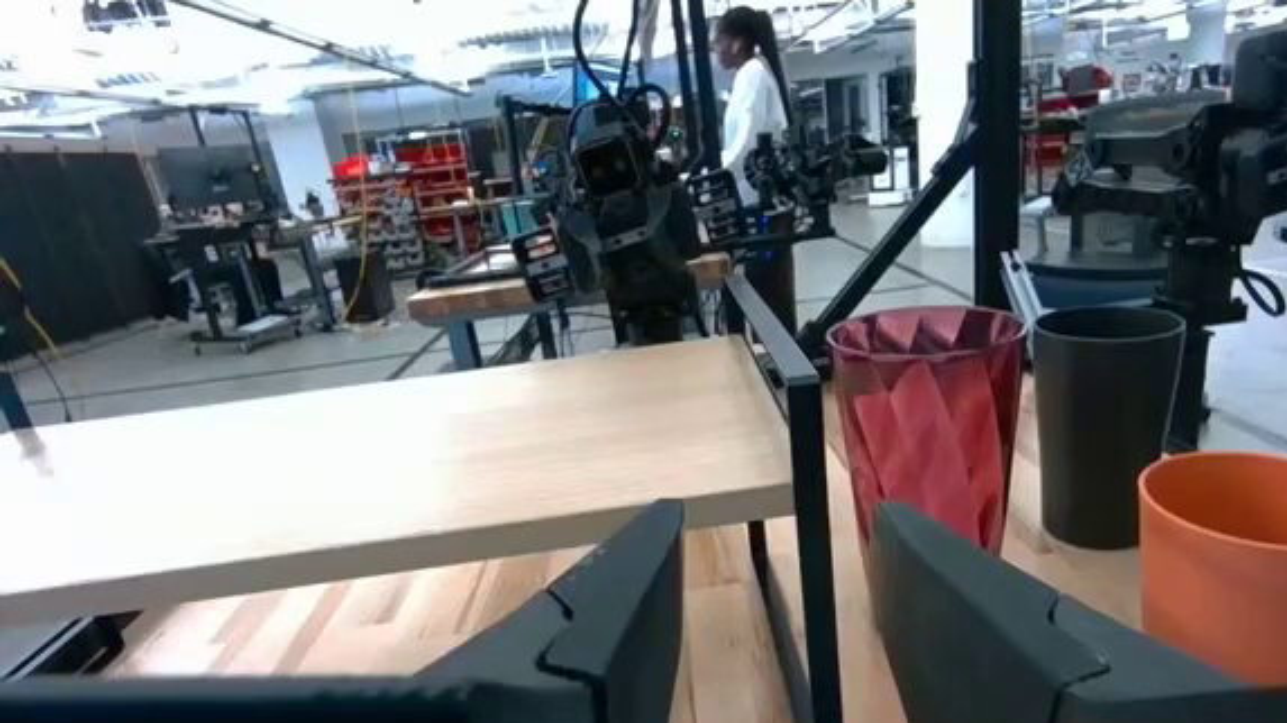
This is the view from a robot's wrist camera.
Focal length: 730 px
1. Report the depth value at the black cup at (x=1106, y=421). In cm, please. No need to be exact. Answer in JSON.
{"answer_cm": 39}
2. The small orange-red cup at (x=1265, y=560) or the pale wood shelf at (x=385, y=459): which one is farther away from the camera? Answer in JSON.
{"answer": "pale wood shelf"}
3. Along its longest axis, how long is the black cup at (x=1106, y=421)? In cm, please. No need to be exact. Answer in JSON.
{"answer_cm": 14}
